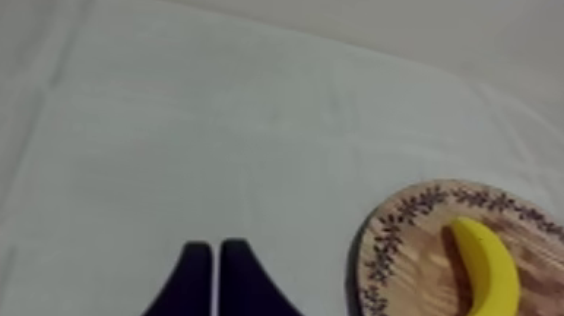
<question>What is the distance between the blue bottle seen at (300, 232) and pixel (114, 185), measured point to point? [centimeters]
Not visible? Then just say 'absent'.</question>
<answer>absent</answer>
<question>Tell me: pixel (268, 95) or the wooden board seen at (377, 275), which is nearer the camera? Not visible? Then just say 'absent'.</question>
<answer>wooden board seen at (377, 275)</answer>
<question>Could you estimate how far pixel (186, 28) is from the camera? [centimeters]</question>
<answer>61.7</answer>
